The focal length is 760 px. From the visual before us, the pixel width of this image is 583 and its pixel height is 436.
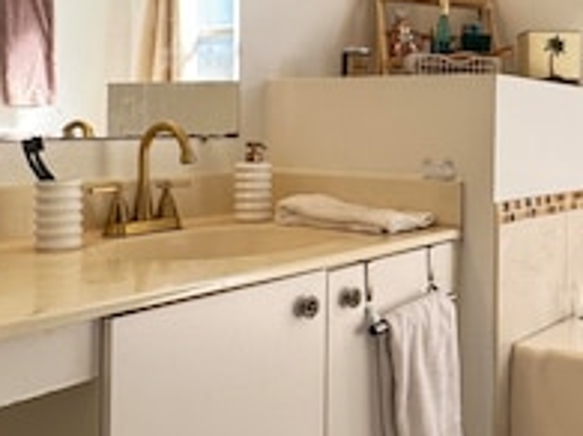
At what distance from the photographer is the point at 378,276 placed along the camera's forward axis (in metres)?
1.54

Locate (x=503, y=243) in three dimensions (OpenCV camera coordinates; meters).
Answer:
(0.48, 0.06, 1.70)

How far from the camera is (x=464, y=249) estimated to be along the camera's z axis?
1.73m

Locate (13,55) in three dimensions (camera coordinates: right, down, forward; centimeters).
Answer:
(-50, -33, 168)

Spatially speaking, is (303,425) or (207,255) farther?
(207,255)

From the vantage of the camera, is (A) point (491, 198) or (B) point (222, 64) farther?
(B) point (222, 64)

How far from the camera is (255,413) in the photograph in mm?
1353

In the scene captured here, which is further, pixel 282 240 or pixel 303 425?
pixel 282 240

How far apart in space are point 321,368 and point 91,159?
705mm

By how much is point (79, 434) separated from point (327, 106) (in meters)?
0.99

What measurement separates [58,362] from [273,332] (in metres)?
0.34

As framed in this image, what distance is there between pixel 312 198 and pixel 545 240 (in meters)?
0.58

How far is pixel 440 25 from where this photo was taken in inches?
85.9

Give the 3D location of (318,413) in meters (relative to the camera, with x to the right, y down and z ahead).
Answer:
(0.07, 0.34, 1.46)

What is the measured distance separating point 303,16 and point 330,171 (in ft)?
1.53

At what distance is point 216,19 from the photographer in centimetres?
195

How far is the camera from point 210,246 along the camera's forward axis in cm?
181

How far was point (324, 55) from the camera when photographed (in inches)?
86.1

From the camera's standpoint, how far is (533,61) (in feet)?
6.72

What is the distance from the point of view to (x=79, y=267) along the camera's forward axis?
1.46 meters

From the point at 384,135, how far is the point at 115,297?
0.84m
